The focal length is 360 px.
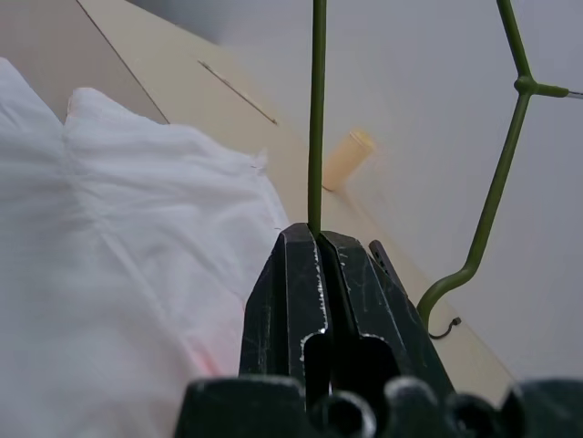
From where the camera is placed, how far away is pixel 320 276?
6.9cm

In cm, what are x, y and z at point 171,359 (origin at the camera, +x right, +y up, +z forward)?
(-7.1, -8.8, 22.2)

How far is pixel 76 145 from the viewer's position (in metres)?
0.300

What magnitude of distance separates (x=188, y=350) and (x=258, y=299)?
190 mm

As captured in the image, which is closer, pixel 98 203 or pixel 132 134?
pixel 98 203

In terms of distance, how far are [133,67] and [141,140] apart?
18.8 centimetres

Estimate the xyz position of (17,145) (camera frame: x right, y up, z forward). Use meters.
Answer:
(-0.195, 0.052, 0.259)

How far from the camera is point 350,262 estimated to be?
0.071 meters

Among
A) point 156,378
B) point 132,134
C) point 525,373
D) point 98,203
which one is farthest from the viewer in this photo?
point 525,373

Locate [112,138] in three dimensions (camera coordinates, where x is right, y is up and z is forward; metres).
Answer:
(-0.163, 0.075, 0.337)

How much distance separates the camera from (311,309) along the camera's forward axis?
62 mm

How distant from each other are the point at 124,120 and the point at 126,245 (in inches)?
6.44

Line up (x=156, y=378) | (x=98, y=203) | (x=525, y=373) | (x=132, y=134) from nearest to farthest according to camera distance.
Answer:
1. (x=156, y=378)
2. (x=98, y=203)
3. (x=132, y=134)
4. (x=525, y=373)

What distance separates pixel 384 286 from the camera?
0.068 metres

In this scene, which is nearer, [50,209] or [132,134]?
[50,209]

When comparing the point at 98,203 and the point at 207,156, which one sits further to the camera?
the point at 207,156

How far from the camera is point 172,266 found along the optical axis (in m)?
0.281

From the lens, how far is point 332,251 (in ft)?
0.247

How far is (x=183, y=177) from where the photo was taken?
36.9cm

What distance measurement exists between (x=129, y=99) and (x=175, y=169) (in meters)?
0.141

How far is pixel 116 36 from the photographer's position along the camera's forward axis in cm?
51.5

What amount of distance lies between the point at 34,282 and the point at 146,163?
0.553ft

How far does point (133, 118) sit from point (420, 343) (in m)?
0.393
